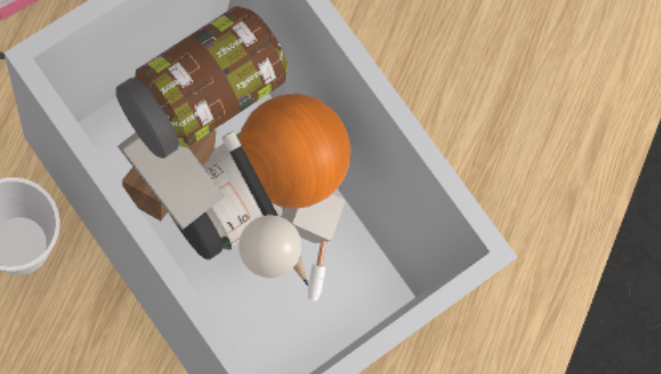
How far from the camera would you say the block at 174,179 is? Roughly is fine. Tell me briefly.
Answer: Approximately 96 cm.
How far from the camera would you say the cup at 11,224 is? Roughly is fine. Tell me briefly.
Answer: Approximately 105 cm.
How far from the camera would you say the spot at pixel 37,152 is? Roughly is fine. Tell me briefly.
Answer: Approximately 104 cm.
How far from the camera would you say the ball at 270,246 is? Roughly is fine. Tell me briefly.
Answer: Approximately 89 cm.
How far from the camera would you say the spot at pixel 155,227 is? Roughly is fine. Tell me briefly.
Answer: Approximately 106 cm.
